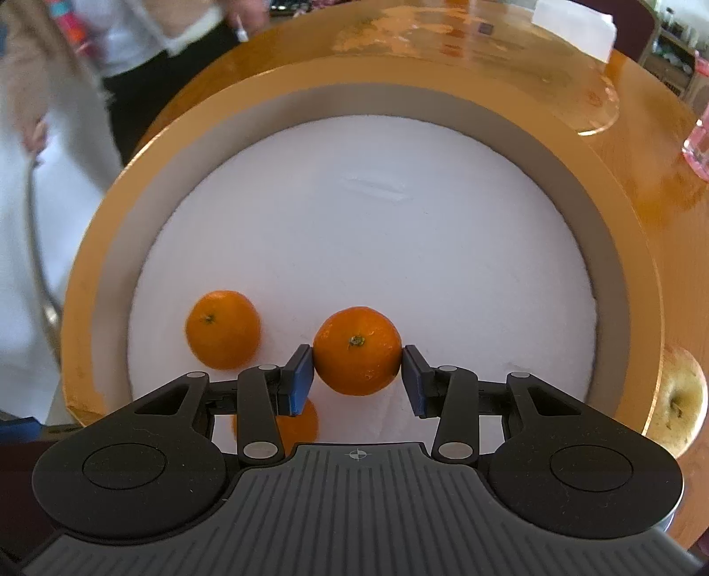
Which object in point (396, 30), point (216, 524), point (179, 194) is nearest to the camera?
point (216, 524)

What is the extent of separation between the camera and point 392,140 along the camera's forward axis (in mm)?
273

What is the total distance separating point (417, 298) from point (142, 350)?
21.7 cm

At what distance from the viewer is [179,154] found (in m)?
0.24

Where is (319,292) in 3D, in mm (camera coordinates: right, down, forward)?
(-29, 4, 235)

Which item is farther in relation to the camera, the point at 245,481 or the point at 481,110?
the point at 481,110

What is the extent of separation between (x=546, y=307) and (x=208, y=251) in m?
0.27

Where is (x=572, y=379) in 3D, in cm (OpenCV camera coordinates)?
(14.0, 6.2, 18.0)

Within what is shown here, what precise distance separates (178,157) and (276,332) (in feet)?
0.57

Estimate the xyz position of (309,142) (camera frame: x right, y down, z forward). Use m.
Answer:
(-0.048, -0.133, 0.284)

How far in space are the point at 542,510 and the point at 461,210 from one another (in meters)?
0.23

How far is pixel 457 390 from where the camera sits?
3.33 inches

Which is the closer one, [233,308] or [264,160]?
[233,308]

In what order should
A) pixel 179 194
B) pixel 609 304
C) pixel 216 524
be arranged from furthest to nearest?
pixel 179 194, pixel 609 304, pixel 216 524

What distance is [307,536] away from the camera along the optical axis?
3.8 centimetres

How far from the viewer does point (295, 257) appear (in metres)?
0.25

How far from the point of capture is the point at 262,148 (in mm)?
286

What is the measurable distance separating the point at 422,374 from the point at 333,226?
0.564ft

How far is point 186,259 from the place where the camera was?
0.26 meters

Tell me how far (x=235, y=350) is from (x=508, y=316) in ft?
0.58

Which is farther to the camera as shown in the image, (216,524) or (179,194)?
(179,194)

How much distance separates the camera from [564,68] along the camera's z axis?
0.30 meters

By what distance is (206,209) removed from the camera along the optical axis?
27.3 centimetres
